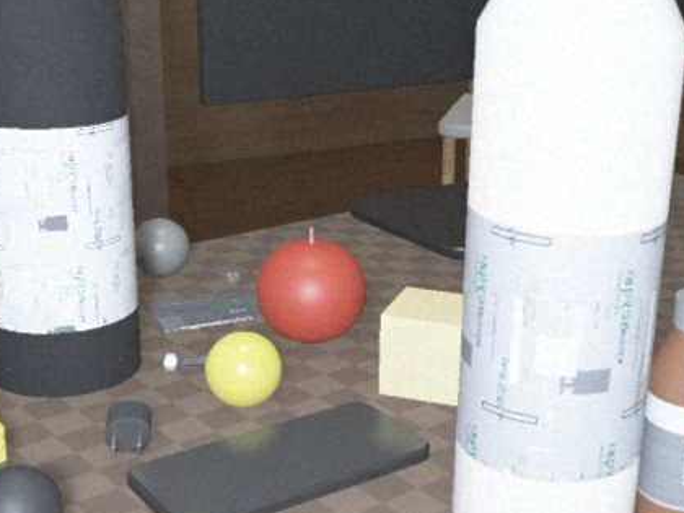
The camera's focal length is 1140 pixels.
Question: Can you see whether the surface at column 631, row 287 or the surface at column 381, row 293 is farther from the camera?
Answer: surface at column 381, row 293

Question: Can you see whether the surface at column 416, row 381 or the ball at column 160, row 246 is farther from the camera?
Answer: ball at column 160, row 246

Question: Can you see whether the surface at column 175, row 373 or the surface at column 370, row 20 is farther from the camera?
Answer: surface at column 370, row 20

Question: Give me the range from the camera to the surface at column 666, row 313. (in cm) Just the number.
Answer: 80.1

